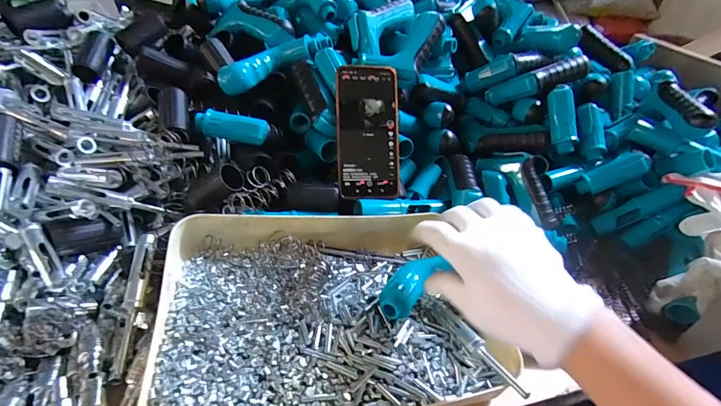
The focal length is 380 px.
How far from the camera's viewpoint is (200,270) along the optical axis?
0.399m

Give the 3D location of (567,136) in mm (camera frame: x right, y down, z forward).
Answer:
(274, -88, 503)

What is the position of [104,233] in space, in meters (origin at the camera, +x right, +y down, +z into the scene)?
(-0.276, 0.033, 0.399)

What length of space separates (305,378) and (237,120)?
289 millimetres

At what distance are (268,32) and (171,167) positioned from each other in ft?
0.762

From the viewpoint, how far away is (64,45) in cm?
49.7

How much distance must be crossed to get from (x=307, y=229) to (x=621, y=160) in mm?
427

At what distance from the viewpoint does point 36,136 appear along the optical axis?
0.423m

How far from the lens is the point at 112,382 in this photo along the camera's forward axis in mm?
330

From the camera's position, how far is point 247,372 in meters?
0.317

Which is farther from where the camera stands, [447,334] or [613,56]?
[613,56]

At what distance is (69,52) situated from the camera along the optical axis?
489 millimetres

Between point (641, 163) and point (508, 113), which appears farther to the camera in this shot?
point (508, 113)

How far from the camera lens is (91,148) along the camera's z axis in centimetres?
41.1

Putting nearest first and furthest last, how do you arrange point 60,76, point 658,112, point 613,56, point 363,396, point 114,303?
1. point 363,396
2. point 114,303
3. point 60,76
4. point 658,112
5. point 613,56

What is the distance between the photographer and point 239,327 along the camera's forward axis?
345 mm

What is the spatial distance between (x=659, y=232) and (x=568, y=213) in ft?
0.421

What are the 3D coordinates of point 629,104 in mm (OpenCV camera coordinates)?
(421, -153, 595)

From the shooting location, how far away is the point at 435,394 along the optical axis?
1.062 feet

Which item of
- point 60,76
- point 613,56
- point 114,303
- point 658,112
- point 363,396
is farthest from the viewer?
point 613,56

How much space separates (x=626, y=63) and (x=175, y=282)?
71.9 centimetres

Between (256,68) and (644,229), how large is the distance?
56.8 cm

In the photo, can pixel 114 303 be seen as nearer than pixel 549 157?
Yes
